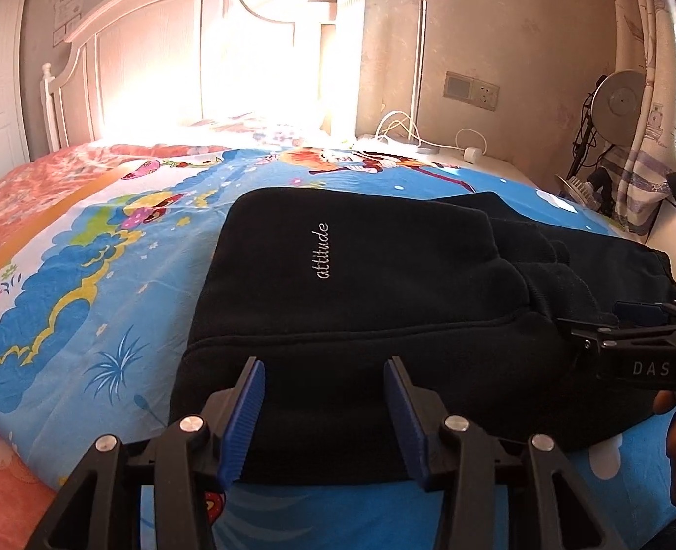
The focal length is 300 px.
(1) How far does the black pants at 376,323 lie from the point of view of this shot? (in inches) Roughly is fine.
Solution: 6 inches
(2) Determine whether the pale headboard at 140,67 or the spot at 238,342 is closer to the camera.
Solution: the spot at 238,342
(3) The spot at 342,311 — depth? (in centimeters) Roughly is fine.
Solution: 16 centimeters
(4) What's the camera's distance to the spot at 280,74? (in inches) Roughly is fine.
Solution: 31 inches
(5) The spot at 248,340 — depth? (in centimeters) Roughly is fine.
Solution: 14 centimeters
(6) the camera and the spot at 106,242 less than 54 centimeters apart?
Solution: yes
